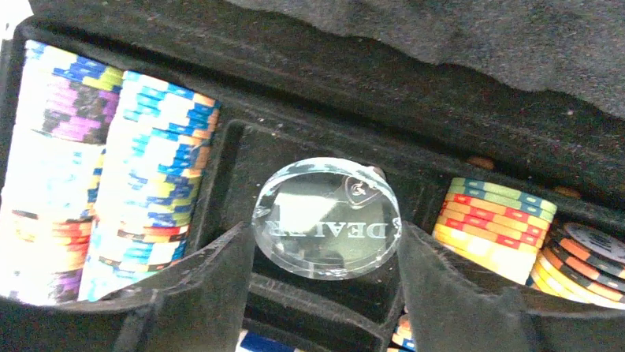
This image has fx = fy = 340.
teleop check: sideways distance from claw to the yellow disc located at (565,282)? 9.1cm to the right, more or less.
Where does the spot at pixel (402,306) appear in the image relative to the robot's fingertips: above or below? In the image, the spot at pixel (402,306) is below the robot's fingertips.
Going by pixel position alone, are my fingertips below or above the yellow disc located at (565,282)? In the image, the fingertips are above the yellow disc located at (565,282).
